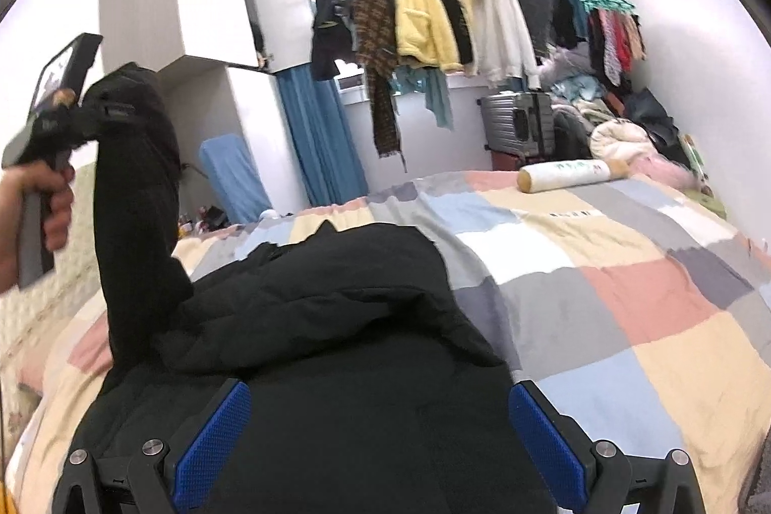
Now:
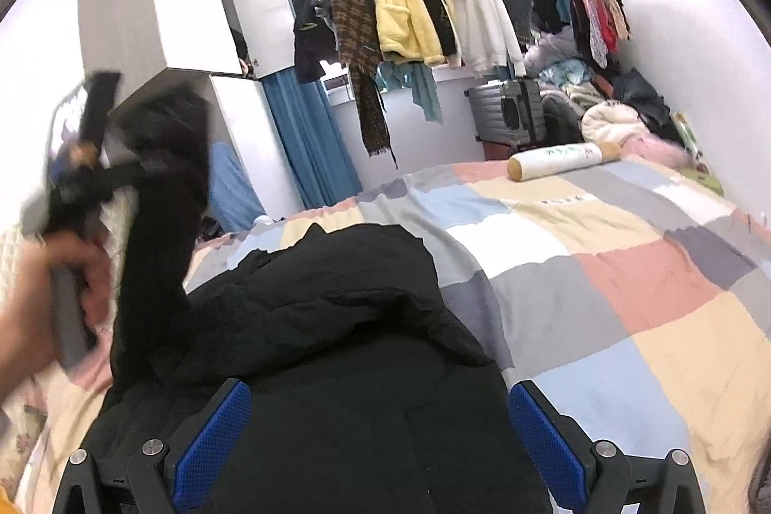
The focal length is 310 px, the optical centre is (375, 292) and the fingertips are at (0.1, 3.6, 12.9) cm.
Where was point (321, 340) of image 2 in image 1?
[336, 334]
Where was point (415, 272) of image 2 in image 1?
[431, 272]
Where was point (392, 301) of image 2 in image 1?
[408, 300]
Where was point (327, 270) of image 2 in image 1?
[343, 265]
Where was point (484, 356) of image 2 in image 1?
[495, 357]
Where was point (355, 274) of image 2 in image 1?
[372, 271]
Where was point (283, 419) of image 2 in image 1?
[294, 411]
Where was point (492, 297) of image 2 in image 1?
[501, 303]
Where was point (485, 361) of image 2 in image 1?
[495, 362]
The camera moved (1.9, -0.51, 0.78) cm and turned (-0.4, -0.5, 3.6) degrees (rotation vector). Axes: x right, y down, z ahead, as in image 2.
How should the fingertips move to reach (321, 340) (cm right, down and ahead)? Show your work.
Match in image 1: (336, 334)
Lens distortion: small
With the camera's turn undone = (336, 334) rotated by (0.4, 0.5, -3.6) degrees = (341, 334)
Parallax in x = 341 - 321 = 20 px
Pixels from centre = 341 - 375 = -34 px
Depth = (focal length · move right - pixels from centre · move ahead) / parallax = (310 · 1.9 - (-34) · 0.78) / 20 = (589 - (-26.52)) / 20 = 615.52 / 20 = 30.8 cm
Right of the camera = (x - centre x) · depth / focal length = (321 - 375) · 30.8 / 310 = -5.4 cm
Down from the camera = (y - centre y) · depth / focal length = (340 - 292) · 30.8 / 310 = 4.8 cm
Offset = (right, down, depth) - fingertips = (-5.4, 4.8, 30.8) - (0.1, 3.6, 12.9) = (-5.5, 1.2, 17.9) cm
Between the fingers? no
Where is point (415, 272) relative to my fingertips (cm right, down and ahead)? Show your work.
Match in image 1: (431, 272)
Lens distortion: small
With the camera's turn undone = (431, 272) rotated by (0.4, 0.5, -3.6) degrees = (432, 266)
Parallax in x = 432 - 415 = 17 px
Pixels from centre = 432 - 375 = 57 px
Depth = (focal length · move right - pixels from centre · move ahead) / parallax = (310 · 1.9 - 57 · 0.78) / 17 = (589 - 44.46) / 17 = 544.54 / 17 = 32.0 cm
Right of the camera = (x - centre x) · depth / focal length = (415 - 375) · 32.0 / 310 = 4.1 cm
Down from the camera = (y - centre y) · depth / focal length = (272 - 292) · 32.0 / 310 = -2.1 cm
Offset = (right, down, depth) - fingertips = (4.1, -2.1, 32.0) - (0.1, 3.6, 12.9) = (4.0, -5.7, 19.1) cm
Between the fingers? no
